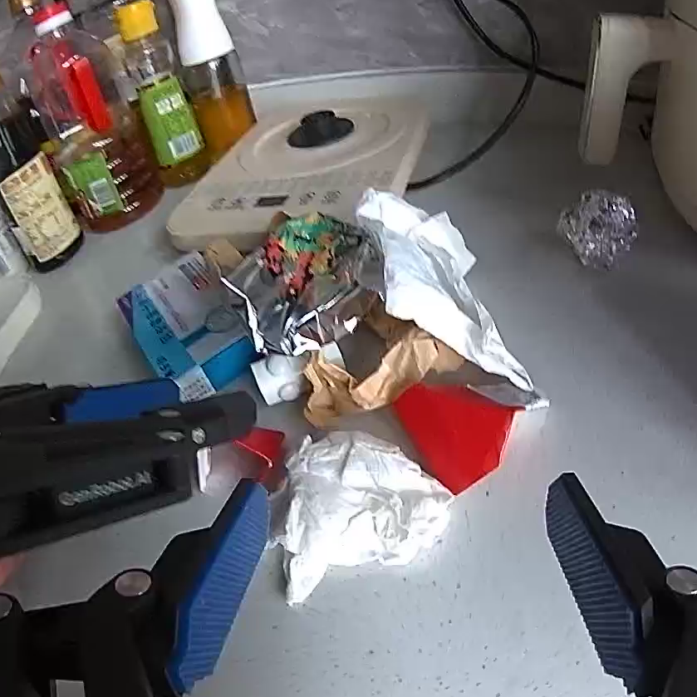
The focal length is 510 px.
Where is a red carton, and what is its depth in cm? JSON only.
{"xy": [456, 436], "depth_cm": 19.5}
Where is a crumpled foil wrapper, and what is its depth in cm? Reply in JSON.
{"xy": [306, 278], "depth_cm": 21.9}
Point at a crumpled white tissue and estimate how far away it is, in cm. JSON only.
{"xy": [356, 511], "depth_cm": 18.5}
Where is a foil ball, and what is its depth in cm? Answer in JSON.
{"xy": [599, 228], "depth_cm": 25.9}
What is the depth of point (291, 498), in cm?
18.8
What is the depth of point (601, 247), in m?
0.264
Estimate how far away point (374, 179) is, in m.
0.331
